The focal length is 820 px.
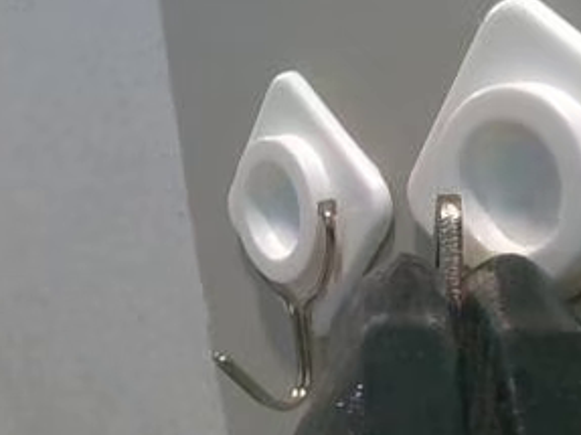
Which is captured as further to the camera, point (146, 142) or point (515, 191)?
point (146, 142)

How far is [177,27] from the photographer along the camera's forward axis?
211 mm

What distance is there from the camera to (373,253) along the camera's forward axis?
0.15 m

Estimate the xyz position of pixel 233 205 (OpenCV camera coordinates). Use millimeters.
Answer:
(-12, -2, 182)

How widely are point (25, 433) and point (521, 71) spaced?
1.080ft

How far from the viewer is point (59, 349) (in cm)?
32.6

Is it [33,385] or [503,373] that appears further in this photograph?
[33,385]

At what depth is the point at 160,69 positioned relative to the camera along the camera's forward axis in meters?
0.22

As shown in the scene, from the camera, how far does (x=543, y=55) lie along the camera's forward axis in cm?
11.2

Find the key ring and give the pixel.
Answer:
(446, 233)

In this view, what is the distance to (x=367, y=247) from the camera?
6.04 inches

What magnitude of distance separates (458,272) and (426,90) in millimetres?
44

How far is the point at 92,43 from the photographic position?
0.26m

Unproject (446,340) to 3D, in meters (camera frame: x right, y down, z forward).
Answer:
(0.015, 0.012, 0.076)

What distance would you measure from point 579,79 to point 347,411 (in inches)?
2.49

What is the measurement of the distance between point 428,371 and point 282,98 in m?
0.10

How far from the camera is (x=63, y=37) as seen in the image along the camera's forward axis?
271 millimetres

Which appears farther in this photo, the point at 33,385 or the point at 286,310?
the point at 33,385
